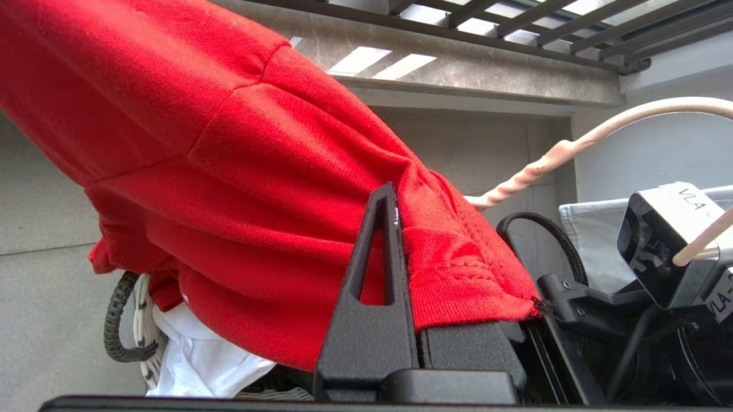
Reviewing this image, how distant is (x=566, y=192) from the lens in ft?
4.53

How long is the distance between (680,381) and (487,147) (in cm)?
108.3

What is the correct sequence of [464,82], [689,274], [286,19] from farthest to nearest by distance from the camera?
[464,82]
[286,19]
[689,274]

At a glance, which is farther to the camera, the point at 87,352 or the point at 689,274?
the point at 87,352

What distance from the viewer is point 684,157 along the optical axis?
106.7 centimetres

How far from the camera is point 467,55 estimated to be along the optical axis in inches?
30.10

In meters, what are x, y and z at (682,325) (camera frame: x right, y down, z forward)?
(0.165, 0.061, 0.195)

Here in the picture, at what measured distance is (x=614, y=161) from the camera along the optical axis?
1.23 m

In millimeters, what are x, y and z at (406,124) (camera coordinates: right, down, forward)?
(105, -242, 1048)

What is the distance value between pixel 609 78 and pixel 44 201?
137.9cm

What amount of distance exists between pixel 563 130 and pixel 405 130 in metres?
0.69

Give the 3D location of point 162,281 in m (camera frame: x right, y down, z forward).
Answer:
(-0.229, 0.078, 0.409)

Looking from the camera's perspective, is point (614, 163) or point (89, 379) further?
point (614, 163)

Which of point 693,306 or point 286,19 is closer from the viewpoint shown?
point 693,306

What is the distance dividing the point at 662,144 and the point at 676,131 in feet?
0.16

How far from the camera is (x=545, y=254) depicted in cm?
138.2

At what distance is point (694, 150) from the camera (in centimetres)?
104.4

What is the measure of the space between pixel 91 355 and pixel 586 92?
128.3cm

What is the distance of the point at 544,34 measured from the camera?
2.570ft

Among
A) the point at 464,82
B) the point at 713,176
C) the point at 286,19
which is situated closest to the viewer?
the point at 286,19

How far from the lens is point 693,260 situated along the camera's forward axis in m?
0.16

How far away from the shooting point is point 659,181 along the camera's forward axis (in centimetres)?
112.0

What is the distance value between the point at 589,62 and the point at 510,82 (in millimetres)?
279
